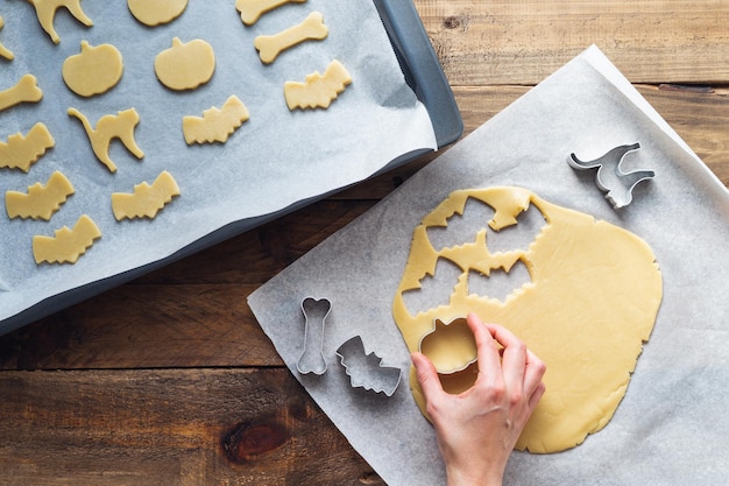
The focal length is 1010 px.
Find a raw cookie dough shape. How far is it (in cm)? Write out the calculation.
Pixel: (551, 309)
Opposite edges: (437, 209), (628, 377)
Apparent size = sqrt((628 - 437)^2 + (377 - 209)^2) = 254 px
True size ≈ 23.3 cm
Depth = focal length * true size / apparent size = 1010 * 23.3 / 254 = 92.6 cm
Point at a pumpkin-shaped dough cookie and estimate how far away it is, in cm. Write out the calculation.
Pixel: (93, 69)
Opposite edges: (64, 81), (121, 57)
Apparent size = sqrt((121 - 64)^2 + (81 - 57)^2) = 62 px
True size ≈ 5.5 cm
Depth = focal length * true size / apparent size = 1010 * 5.5 / 62 = 89.6 cm
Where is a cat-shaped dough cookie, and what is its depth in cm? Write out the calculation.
Pixel: (111, 133)
Opposite edges: (69, 114), (143, 153)
Apparent size = sqrt((143 - 69)^2 + (153 - 114)^2) = 84 px
True size ≈ 7.4 cm
Depth = focal length * true size / apparent size = 1010 * 7.4 / 84 = 89.0 cm
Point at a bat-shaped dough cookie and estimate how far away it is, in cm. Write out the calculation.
Pixel: (66, 243)
Opposite edges: (34, 256), (98, 229)
Apparent size = sqrt((98 - 34)^2 + (256 - 229)^2) = 69 px
True size ≈ 6.2 cm
Depth = focal length * true size / apparent size = 1010 * 6.2 / 69 = 90.8 cm
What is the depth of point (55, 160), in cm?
90.2
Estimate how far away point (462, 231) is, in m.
0.938
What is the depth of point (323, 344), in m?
0.933
